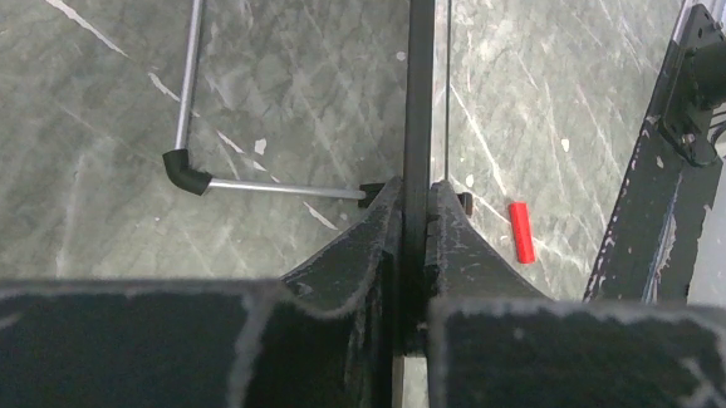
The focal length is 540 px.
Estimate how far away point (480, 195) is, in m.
0.368
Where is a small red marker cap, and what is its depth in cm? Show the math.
Pixel: (518, 210)
Opposite edges: (516, 202), (528, 262)
Size in the image = √((528 − 516)² + (262 − 202)²) = 61 px
Physical size ≈ 4.2 cm
Depth = focal length × physical size ÷ size in the image = 540 × 4.2 ÷ 61 = 37.2 cm
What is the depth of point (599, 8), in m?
0.505
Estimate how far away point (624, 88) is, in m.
0.500
